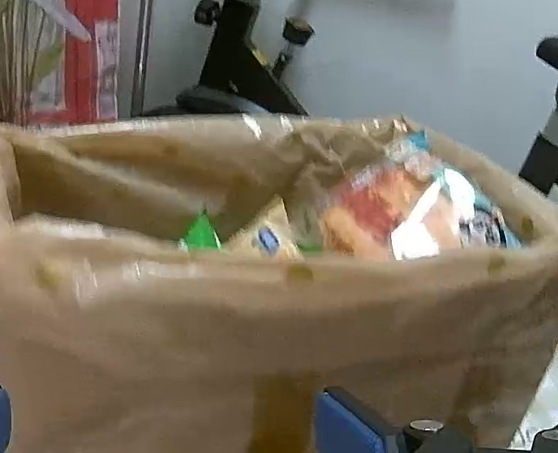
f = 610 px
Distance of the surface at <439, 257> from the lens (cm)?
23.6 cm.
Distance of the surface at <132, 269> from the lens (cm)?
19.7 cm.
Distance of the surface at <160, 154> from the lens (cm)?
38.7 cm.
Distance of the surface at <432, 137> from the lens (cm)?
41.7 cm.
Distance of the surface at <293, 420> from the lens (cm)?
25.3 cm.
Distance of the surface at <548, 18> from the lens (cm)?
104.1 cm.
